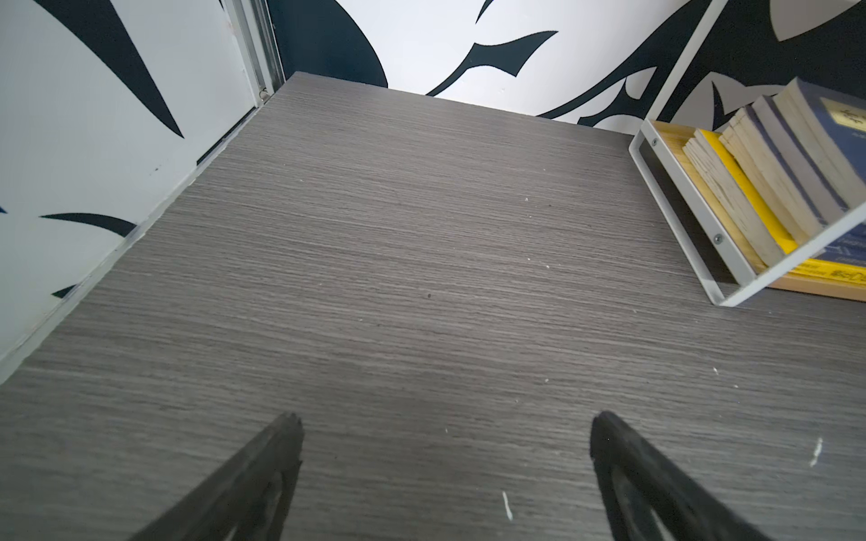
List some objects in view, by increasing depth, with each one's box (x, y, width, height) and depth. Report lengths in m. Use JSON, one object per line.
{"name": "white metal bookshelf", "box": [629, 0, 237, 307], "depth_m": 0.205}
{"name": "book", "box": [720, 105, 106, 139], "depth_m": 0.254}
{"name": "book", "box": [684, 129, 113, 137], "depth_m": 0.255}

